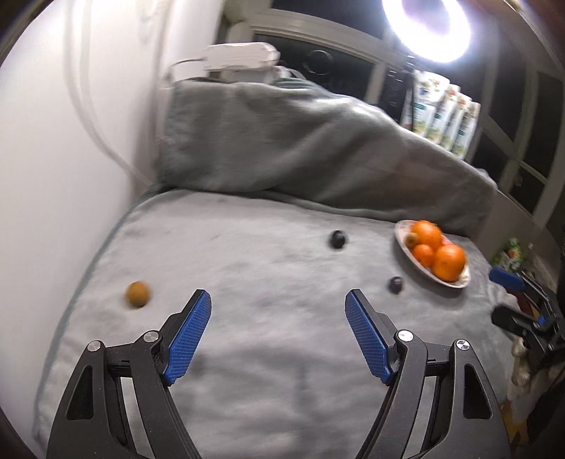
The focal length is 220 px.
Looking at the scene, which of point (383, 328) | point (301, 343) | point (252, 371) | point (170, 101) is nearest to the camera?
point (383, 328)

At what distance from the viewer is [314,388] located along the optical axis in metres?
0.154

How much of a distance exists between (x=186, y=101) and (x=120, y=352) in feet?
1.160

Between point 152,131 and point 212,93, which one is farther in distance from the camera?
point 152,131

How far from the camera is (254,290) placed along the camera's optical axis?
0.763ft

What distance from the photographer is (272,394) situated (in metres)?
0.145

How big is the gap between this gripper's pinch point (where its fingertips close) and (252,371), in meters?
0.091

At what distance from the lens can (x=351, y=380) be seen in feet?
0.533

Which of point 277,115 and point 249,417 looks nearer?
point 249,417

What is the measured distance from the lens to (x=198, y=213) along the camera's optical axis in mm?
319

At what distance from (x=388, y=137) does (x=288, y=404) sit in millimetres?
413

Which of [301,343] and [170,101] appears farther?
[170,101]

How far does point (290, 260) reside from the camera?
281 millimetres

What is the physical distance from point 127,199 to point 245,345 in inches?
11.42

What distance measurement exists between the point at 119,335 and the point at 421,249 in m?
0.422

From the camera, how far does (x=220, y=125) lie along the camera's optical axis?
0.314m

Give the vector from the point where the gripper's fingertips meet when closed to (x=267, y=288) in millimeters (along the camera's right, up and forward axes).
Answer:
(-13, -26, 108)

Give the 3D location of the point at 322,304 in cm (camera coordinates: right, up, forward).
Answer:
(5.0, -7.9, 23.5)

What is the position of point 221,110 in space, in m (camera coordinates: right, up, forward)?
(-0.092, 0.199, 0.299)

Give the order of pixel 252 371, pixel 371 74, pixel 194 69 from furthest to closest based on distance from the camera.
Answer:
1. pixel 371 74
2. pixel 194 69
3. pixel 252 371

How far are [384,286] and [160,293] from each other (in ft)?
0.933

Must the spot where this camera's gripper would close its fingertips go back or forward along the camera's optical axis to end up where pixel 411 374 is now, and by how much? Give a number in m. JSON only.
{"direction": "back", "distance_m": 0.080}

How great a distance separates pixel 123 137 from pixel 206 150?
14.3 cm

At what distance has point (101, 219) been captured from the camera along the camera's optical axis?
0.734ft

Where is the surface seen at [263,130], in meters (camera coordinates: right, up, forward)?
(-0.024, 0.165, 0.318)

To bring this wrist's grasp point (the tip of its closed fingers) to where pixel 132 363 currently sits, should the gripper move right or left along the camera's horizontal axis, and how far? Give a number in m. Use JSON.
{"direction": "left", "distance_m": 0.051}

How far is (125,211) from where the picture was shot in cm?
28.8
